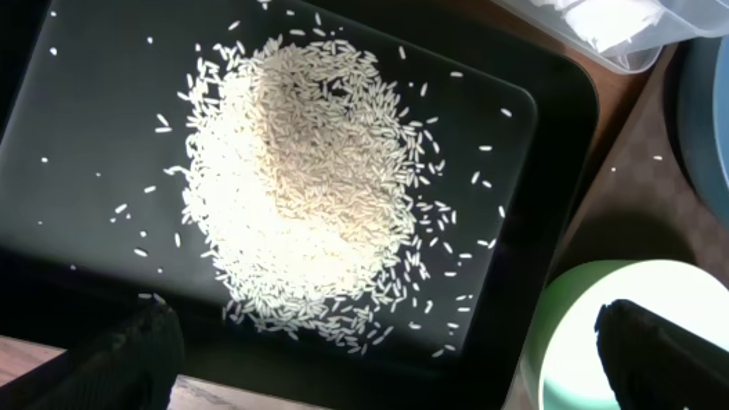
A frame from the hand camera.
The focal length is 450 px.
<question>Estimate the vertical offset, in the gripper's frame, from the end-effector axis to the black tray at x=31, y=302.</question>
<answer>2.8 in down.</answer>
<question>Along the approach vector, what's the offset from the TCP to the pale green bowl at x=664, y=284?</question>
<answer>Approximately 4.6 in.</answer>
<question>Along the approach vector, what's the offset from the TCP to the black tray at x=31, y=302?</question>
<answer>Approximately 3.2 in.</answer>
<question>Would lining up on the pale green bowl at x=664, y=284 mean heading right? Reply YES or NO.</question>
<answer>YES.</answer>
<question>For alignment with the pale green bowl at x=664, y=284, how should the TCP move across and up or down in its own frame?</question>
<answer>5.9 in right / 3.5 in down.</answer>
